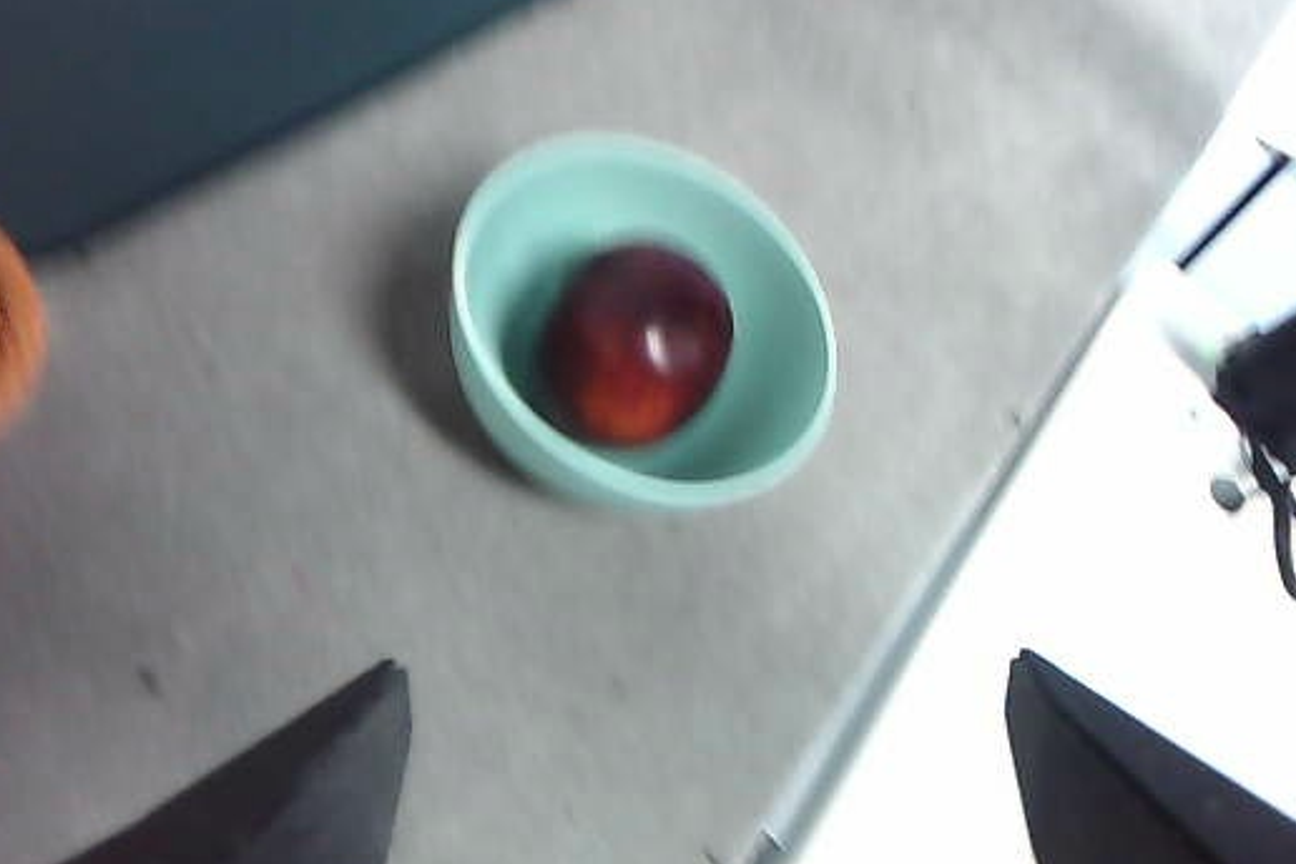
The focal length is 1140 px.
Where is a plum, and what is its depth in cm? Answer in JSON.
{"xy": [636, 342], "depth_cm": 33.3}
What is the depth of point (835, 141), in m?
0.49
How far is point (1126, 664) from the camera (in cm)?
42.9
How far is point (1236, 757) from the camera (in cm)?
43.4
